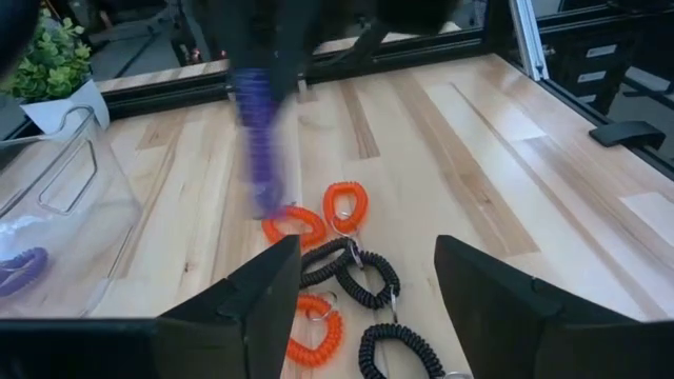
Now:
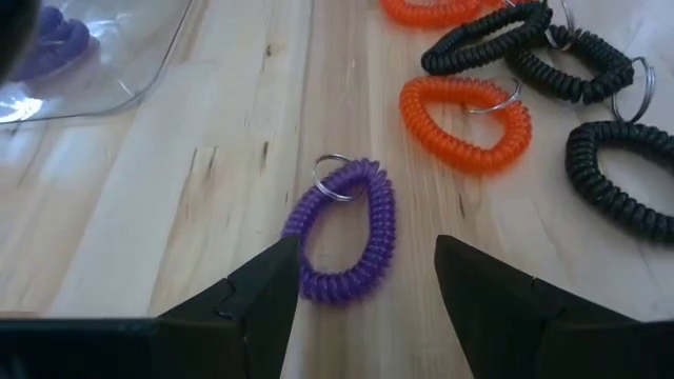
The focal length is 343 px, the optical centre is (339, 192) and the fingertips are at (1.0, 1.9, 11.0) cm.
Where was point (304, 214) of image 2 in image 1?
out of view
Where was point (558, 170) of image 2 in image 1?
[356, 361]
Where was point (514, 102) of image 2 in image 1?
[333, 312]
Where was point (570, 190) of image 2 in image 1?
[360, 375]
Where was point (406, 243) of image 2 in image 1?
out of view
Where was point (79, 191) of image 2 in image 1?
out of view
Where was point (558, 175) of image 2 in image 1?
[356, 365]
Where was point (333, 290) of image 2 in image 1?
out of view
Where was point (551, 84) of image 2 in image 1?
[355, 296]
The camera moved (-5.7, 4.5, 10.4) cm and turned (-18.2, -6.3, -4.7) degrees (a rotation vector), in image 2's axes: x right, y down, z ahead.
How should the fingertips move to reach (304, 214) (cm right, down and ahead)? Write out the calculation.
In image 1: out of view, so can't triangulate
Depth by eye ≈ 13.4 cm
Right of the camera = (x - centre x) × depth / focal length = (304 - 339) × 13.4 / 343 = -1.4 cm
Down from the camera = (y - centre y) × depth / focal length = (214 - 192) × 13.4 / 343 = 0.9 cm
Offset = (right, down, depth) - fingertips = (-1.4, 0.9, 13.4) - (1.0, 1.9, 11.0) = (-2.4, -1.0, 2.4) cm
Between the fingers? no
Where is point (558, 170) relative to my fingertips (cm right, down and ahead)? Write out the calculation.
In image 1: (356, 361)
Lens distortion: small
Without the rotation = (356, 361) rotated by (18.2, 6.3, 4.7) degrees = (382, 244)
Disparity in x = 382 - 558 = -176 px
Pixels from centre = 382 - 339 = 43 px
Depth = (focal length × move right - pixels from centre × move ahead) / disparity = (343 × (-5.7) - 43 × 10.4) / (-176) = (-1955.1 - 447.2) / (-176) = -2402.3 / (-176) = 13.6 cm
Right of the camera ≈ 8.8 cm
Down from the camera ≈ -0.9 cm
Offset = (right, down, depth) - fingertips = (8.8, -0.9, 13.6) - (1.0, 1.9, 11.0) = (7.8, -2.8, 2.6) cm
Between the fingers? no
